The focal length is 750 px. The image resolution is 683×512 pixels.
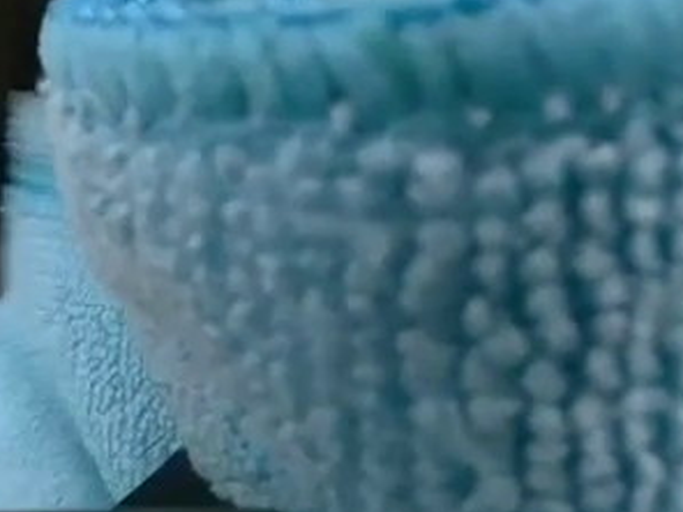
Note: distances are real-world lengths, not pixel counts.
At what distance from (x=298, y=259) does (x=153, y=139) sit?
0.015 meters

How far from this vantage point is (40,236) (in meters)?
0.145

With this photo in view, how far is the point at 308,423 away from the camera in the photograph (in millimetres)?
61

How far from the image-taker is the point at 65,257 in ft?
0.464

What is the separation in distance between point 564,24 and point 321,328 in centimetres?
2.7

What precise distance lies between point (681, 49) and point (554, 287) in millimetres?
18

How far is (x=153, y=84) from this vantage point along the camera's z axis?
5.4 cm

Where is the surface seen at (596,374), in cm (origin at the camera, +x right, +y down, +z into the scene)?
(1.8, 0.8, 5.6)

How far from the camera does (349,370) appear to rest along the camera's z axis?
0.058m

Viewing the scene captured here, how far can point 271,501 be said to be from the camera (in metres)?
0.062

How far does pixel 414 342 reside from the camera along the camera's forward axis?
0.055 m

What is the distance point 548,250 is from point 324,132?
1.7cm

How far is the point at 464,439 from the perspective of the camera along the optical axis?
58 millimetres

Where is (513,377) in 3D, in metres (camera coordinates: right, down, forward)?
(0.012, 0.009, 0.056)

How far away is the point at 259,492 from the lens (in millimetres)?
63

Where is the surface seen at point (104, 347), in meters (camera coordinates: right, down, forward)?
(-0.044, 0.017, 0.135)
